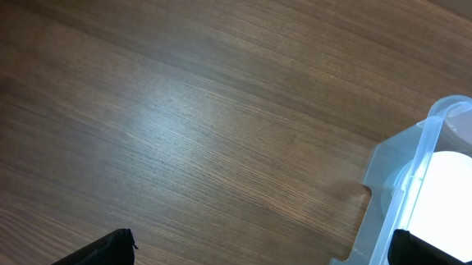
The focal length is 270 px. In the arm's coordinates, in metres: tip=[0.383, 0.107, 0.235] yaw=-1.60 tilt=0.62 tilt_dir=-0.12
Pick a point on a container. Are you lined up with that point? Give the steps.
Container: pixel (458, 139)
Spot straight below the gripper: (248, 205)
Error right in the picture ~ 0.227 m
Error up in the picture ~ 0.076 m
Picture right, in the arm's axes = (cos(yaw), sin(yaw)) = (cos(-1.60), sin(-1.60)) = (-0.029, -1.000)
Picture up, in the arm's axes = (-sin(yaw), cos(yaw)) = (1.000, -0.029)
Move = error right * picture right + error up * picture up = 0.227 * (-0.029, -1.000) + 0.076 * (1.000, -0.029) = (0.069, -0.229) m
Target = tip + move = (0.383, 0.107) + (0.069, -0.229) = (0.452, -0.122) m
Length of the move = sqrt(0.069**2 + (-0.229)**2) = 0.239 m
Lined up (within 0.02 m)? 0.239 >= 0.02, so no
